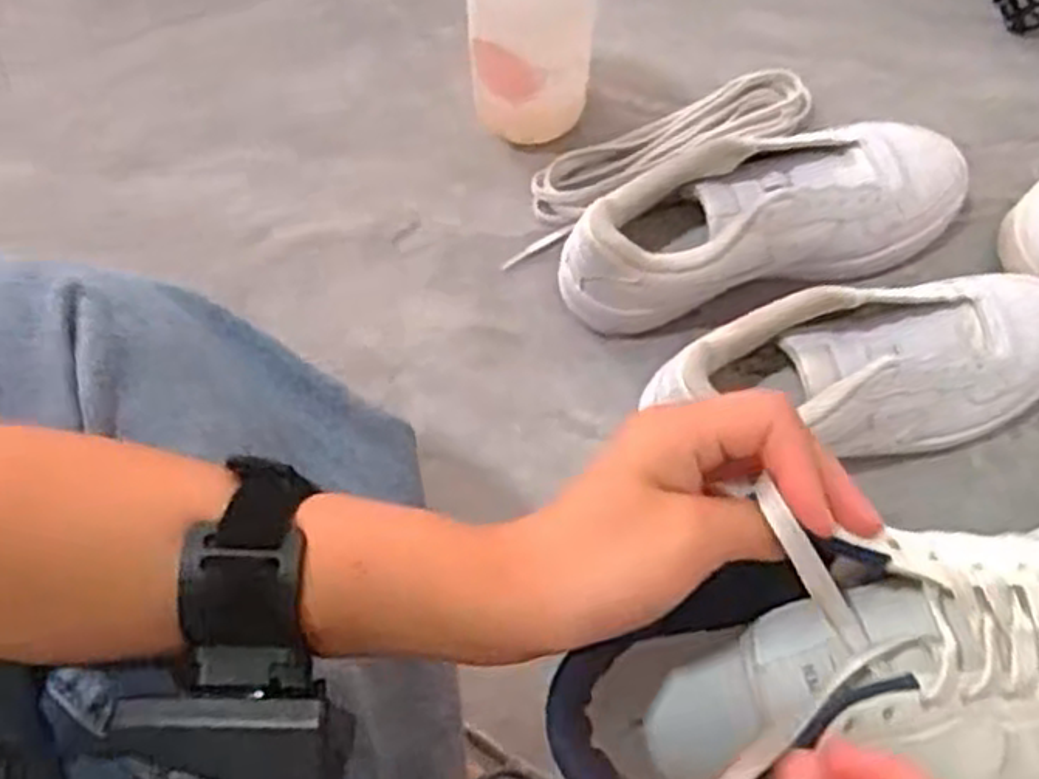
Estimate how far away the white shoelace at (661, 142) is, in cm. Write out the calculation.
Edge pixels: (506, 261), (810, 114)
Real size ≈ 21.8 cm
Size in pixels = √((810 - 506)² + (261 - 114)²) = 338 px
Focal length ≈ 1030 px
Depth = focal length × real size / size in pixels = 1030 × 21.8 / 338 = 66.4 cm
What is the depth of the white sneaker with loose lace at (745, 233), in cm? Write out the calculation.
Edge pixels: (556, 269), (968, 166)
Real size ≈ 25.0 cm
Size in pixels = √((968 - 556)² + (269 - 166)²) = 425 px
Depth = focal length × real size / size in pixels = 1030 × 25.0 / 425 = 60.6 cm
